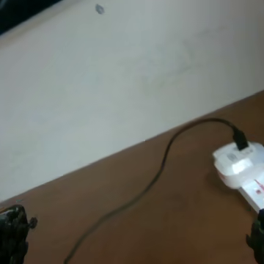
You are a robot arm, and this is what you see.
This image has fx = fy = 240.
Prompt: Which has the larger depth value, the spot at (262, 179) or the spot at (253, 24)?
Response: The spot at (253, 24)

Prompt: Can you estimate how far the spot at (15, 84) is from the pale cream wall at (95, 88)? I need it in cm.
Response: Approximately 19.7 centimeters

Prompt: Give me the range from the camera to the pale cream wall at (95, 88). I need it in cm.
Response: Approximately 59.8 centimeters

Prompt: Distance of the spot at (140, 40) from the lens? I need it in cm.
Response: Approximately 55.2 centimeters

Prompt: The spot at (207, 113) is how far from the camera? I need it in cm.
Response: Approximately 61.6 centimeters

